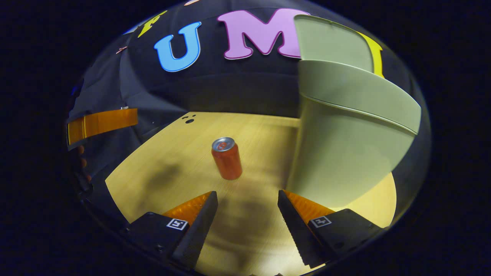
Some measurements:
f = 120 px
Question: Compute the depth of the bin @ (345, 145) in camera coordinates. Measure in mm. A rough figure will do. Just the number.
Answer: 95

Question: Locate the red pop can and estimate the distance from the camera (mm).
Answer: (227, 158), 263 millimeters

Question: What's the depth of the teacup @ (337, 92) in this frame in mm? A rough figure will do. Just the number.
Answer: can't see any teacup

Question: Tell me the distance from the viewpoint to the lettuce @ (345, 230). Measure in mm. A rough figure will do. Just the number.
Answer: not in this picture

